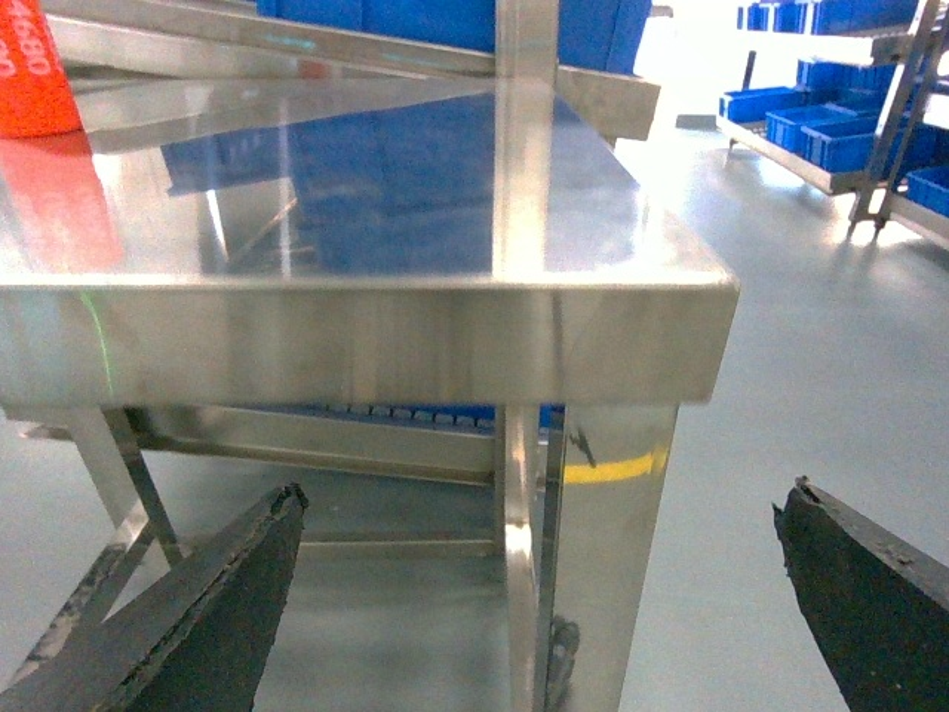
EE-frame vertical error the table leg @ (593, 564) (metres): 0.115 down
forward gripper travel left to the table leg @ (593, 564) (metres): 0.090
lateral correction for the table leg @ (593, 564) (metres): 0.034 right
